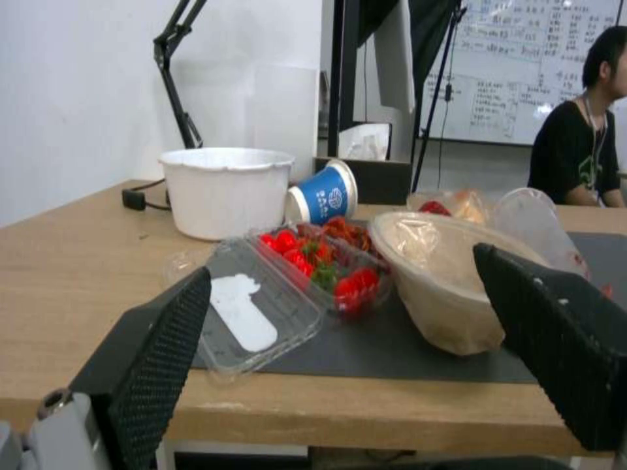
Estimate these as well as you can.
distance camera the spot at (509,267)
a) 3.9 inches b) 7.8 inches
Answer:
a
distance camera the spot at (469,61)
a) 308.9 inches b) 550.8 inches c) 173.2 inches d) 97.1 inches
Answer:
d
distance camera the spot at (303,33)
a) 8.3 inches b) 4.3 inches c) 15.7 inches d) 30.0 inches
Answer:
d
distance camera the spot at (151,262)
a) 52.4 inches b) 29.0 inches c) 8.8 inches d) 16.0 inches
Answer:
d
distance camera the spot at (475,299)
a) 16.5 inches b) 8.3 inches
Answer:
b
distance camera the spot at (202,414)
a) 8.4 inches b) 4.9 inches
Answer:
a
